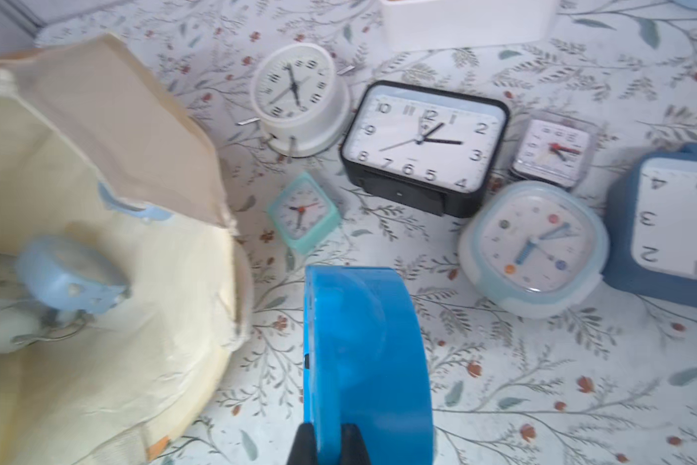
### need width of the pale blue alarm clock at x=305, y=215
2.4 in

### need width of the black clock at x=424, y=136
5.6 in

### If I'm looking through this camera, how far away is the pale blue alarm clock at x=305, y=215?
13.7 in

